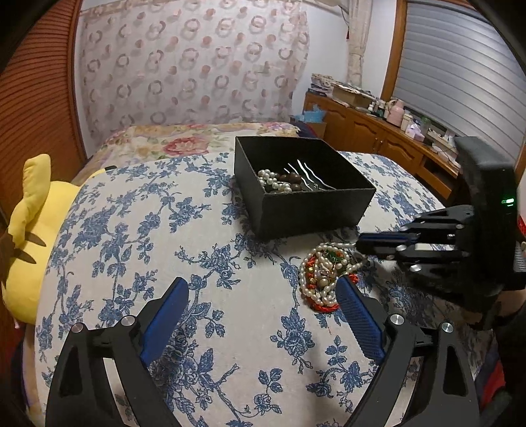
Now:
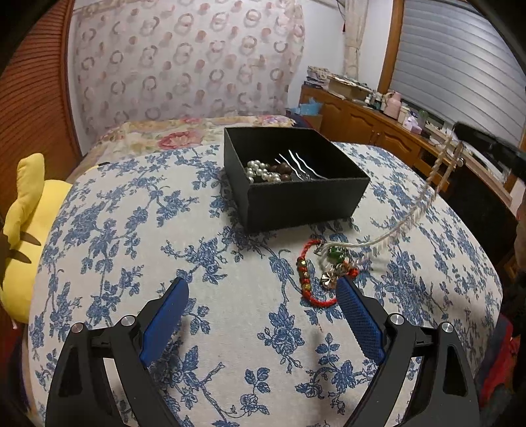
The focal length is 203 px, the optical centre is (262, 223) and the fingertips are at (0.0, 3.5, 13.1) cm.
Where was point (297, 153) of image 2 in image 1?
[305, 163]
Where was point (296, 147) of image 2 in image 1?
[304, 157]
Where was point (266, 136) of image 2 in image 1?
[276, 146]
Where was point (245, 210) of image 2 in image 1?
[257, 218]
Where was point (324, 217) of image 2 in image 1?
[332, 225]
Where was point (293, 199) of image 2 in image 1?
[302, 208]
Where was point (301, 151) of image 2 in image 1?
[309, 161]
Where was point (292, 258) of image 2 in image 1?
[301, 264]
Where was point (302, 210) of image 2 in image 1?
[311, 219]
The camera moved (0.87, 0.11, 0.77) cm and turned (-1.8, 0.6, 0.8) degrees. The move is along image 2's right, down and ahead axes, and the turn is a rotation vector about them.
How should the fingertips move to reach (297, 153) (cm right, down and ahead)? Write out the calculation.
Match in image 1: (305, 163)
Lens distortion: small
With the camera's turn undone = (305, 163) rotated by (1.8, -0.6, -0.8) degrees = (302, 156)
Disparity in x = 302 - 297 = 5 px, too small to triangulate
Estimated depth ~ 27.3 cm
Right of the camera ~ 4.9 cm
Down from the camera ~ -10.0 cm
Offset = (right, down, depth) - fingertips = (4.9, -10.0, 27.3) - (0.0, 3.5, 13.1) = (4.9, -13.5, 14.2) cm
Would the fingertips close on that exact spot? no
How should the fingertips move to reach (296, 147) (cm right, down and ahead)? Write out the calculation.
Match in image 1: (304, 157)
Lens distortion: small
With the camera's turn undone = (304, 157) rotated by (1.8, -0.6, -0.8) degrees = (301, 149)
Disparity in x = 301 - 296 = 5 px, too small to triangulate
Estimated depth ~ 26.8 cm
Right of the camera ~ 4.7 cm
Down from the camera ~ -10.8 cm
Offset = (right, down, depth) - fingertips = (4.7, -10.8, 26.8) - (0.0, 3.5, 13.1) = (4.7, -14.3, 13.7) cm
Would the fingertips close on that exact spot? no
